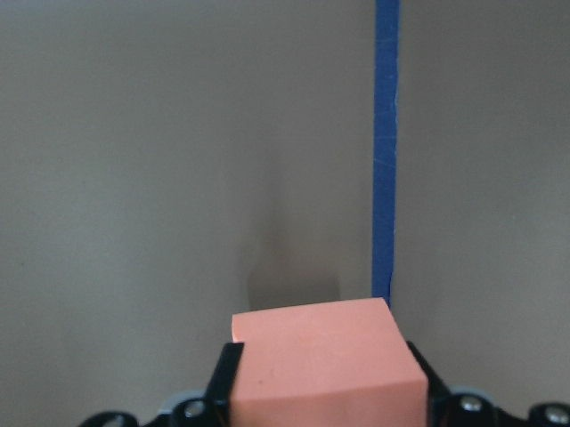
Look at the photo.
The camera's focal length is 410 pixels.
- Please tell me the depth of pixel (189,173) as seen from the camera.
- It's about 17.4 centimetres away.
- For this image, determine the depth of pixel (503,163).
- Maybe 18.0 centimetres.
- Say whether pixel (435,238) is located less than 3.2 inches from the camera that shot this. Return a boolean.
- false
